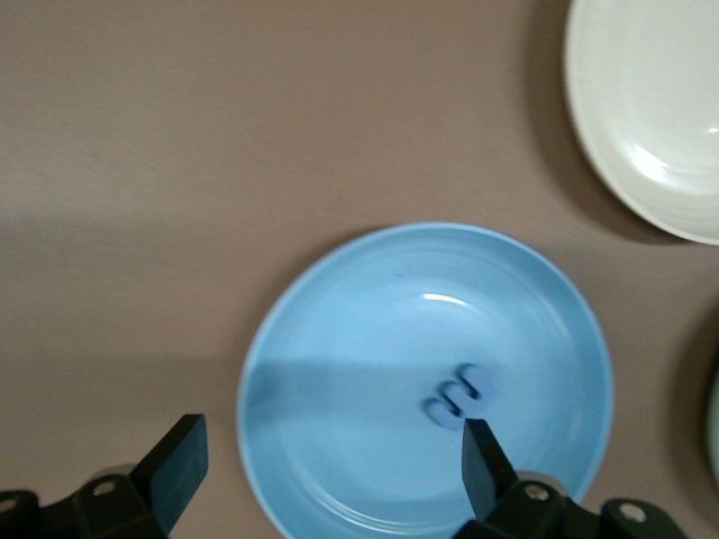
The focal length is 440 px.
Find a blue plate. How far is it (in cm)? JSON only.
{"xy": [348, 459], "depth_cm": 24.3}
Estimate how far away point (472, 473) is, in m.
0.135
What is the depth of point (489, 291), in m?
0.240
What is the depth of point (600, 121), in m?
0.238
